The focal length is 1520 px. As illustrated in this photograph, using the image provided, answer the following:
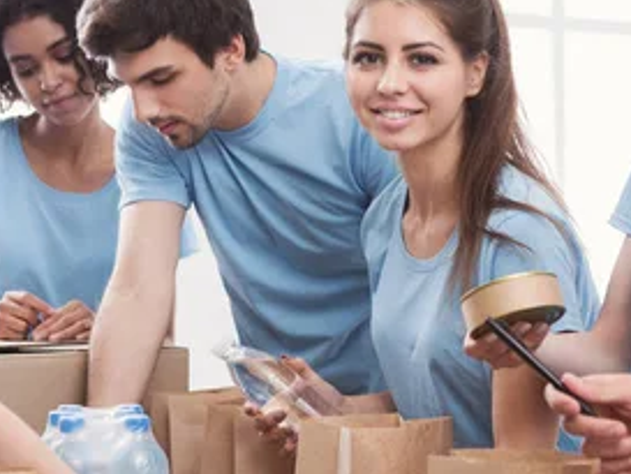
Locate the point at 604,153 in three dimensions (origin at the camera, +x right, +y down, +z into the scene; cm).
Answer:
(100, -29, 526)

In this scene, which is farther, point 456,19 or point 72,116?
point 72,116

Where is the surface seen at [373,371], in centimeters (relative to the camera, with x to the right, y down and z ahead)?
(9, 20, 230)

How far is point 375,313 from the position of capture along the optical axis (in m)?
1.88

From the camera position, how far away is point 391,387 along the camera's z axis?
187 cm

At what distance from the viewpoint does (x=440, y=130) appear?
1.88m

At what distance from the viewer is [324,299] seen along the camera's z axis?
236 cm

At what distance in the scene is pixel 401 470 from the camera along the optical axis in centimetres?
138

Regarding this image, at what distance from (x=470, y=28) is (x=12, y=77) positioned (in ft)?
4.91

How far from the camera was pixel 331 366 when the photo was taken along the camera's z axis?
2342 millimetres

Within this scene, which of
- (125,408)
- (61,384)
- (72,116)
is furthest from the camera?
(72,116)

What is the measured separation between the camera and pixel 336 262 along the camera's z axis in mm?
2347

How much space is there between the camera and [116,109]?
4.42 metres

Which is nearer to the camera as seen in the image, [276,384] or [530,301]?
[530,301]

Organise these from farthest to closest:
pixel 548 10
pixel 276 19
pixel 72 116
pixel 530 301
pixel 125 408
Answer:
1. pixel 548 10
2. pixel 276 19
3. pixel 72 116
4. pixel 125 408
5. pixel 530 301

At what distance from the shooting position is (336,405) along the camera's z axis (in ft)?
6.18

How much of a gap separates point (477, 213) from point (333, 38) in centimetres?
260

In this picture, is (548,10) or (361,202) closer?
(361,202)

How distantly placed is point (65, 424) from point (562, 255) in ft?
1.91

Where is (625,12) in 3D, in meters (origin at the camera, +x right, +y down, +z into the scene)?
(1.09, -0.79, 5.32)

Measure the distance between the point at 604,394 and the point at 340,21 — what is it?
311 centimetres

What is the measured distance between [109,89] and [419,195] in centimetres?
122

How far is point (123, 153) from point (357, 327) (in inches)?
18.2
